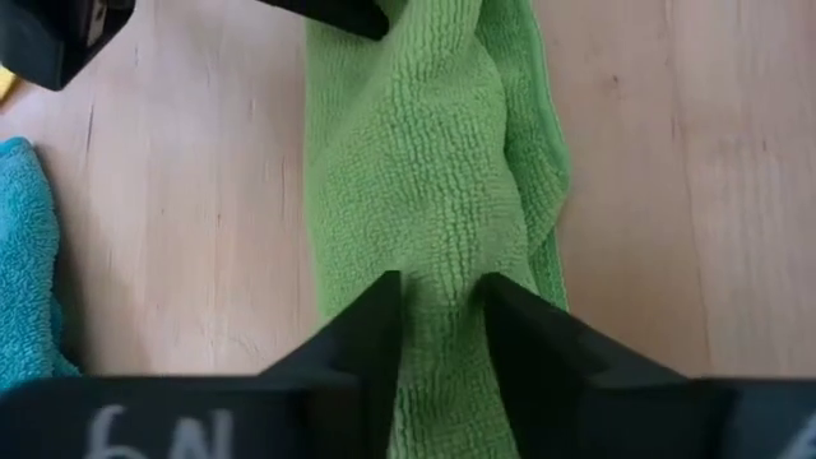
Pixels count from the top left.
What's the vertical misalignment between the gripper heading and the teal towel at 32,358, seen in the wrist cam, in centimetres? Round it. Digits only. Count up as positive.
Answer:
-6
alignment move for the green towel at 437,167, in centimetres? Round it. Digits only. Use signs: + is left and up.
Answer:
[0, 3]
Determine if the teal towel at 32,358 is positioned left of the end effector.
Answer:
Yes
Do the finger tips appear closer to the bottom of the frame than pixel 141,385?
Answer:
No
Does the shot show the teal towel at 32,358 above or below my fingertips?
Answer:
Below
